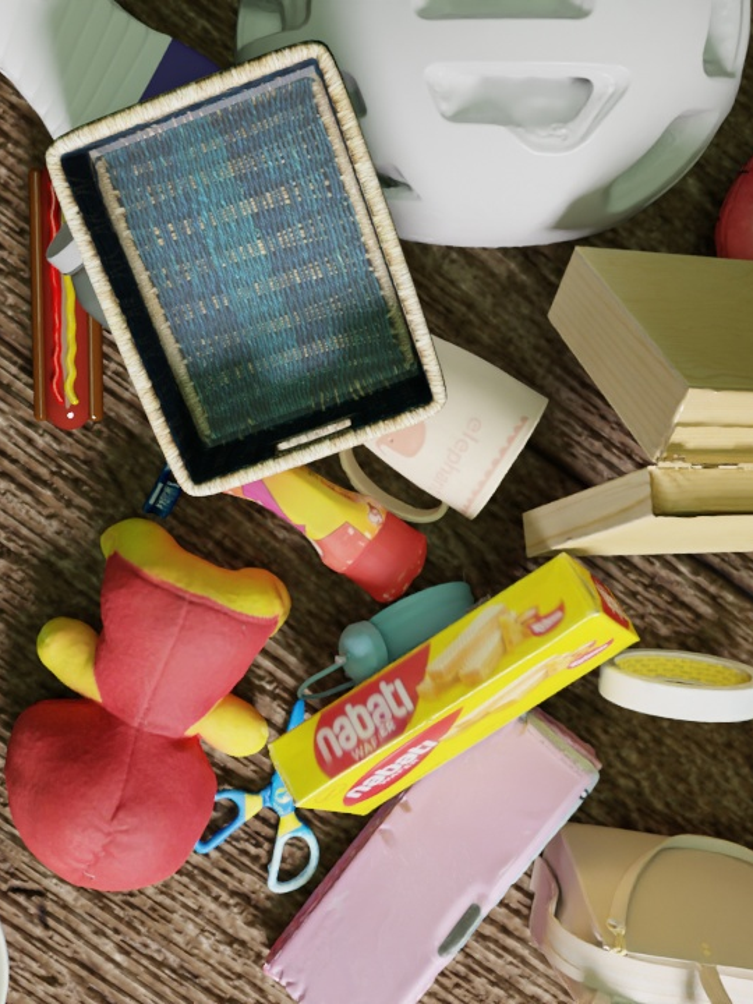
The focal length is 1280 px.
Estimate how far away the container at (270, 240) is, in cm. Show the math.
Edges: (181, 88), (319, 458)
True size ≈ 19.8 cm
Size in pixels = √((319 - 181)² + (458 - 88)²) = 395 px
Distance from the camera = focal length × true size / size in pixels = 1280 × 19.8 / 395 = 64.2 cm
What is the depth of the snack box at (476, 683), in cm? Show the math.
Edges: (289, 793), (607, 589)
True size ≈ 21.2 cm
Size in pixels = √((607 - 289)² + (793 - 589)²) = 378 px
Distance from the camera = focal length × true size / size in pixels = 1280 × 21.2 / 378 = 71.8 cm
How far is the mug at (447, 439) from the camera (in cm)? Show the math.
Edges: (488, 361), (391, 512)
True size ≈ 10.3 cm
Size in pixels = √((488 - 391)² + (512 - 361)²) = 179 px
Distance from the camera = focal length × true size / size in pixels = 1280 × 10.3 / 179 = 73.7 cm
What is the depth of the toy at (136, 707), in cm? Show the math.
Edges: (209, 561), (70, 883)
True size ≈ 20.4 cm
Size in pixels = √((209 - 70)² + (883 - 561)²) = 351 px
Distance from the camera = focal length × true size / size in pixels = 1280 × 20.4 / 351 = 74.4 cm
